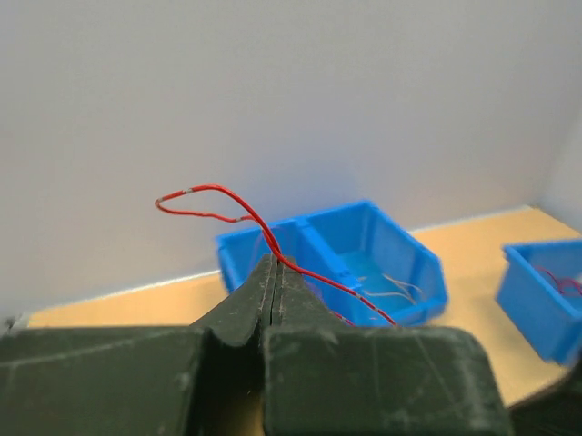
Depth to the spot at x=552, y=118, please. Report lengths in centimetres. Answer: Roughly 74.8cm
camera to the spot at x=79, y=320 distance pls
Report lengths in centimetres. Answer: Roughly 59.4cm
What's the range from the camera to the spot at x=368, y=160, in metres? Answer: Roughly 0.665m
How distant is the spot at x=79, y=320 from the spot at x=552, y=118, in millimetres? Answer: Roughly 1002mm
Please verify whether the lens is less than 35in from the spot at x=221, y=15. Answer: Yes
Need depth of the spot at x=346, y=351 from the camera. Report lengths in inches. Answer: Roughly 1.3in
